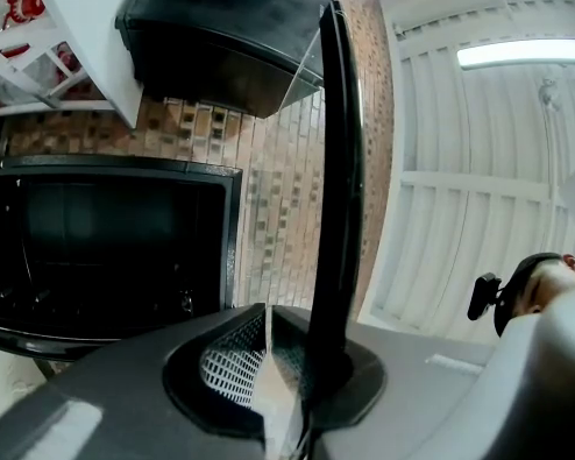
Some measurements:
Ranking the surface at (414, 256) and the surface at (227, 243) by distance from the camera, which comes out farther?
the surface at (414, 256)
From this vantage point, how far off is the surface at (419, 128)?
146.5 centimetres
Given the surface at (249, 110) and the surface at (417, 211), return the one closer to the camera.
the surface at (249, 110)
